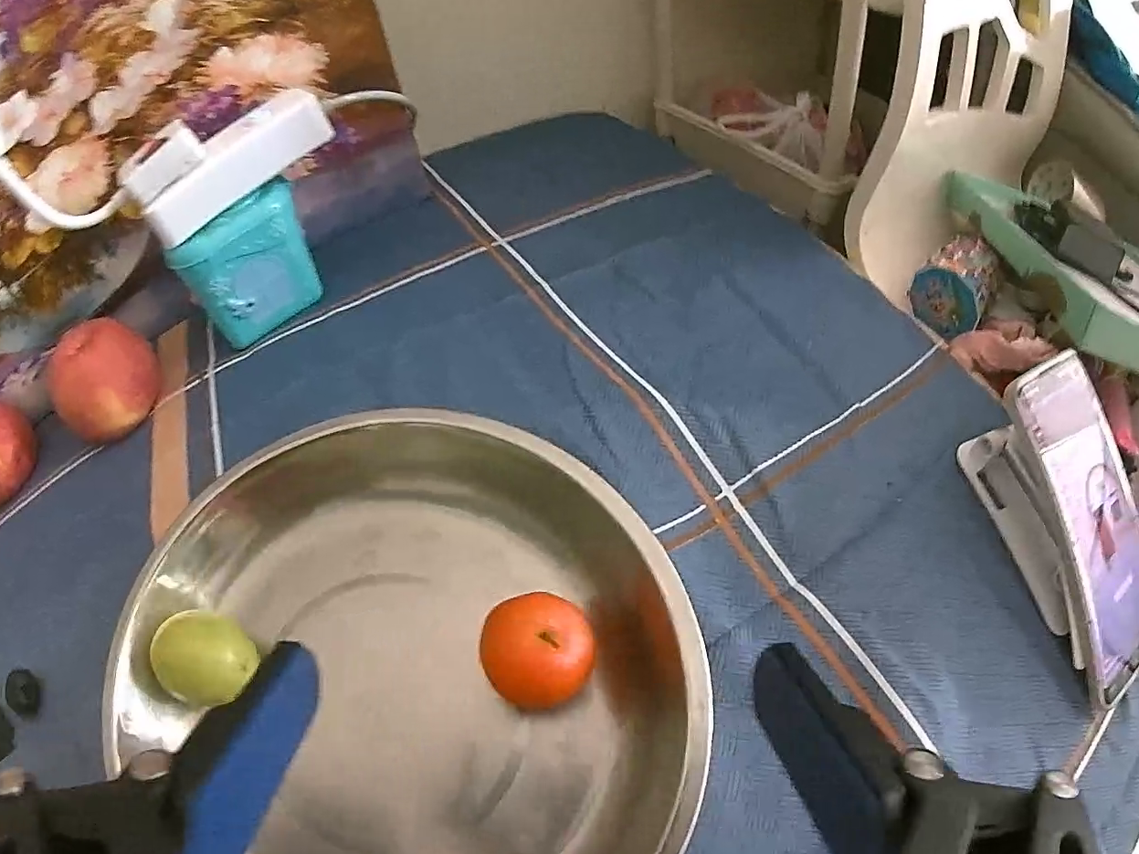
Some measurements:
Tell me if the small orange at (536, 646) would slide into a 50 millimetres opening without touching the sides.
yes
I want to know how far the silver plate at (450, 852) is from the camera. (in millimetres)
165
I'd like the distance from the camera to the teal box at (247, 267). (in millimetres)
271
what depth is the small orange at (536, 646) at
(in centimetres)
17.1
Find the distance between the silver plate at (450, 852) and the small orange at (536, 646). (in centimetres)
8.3
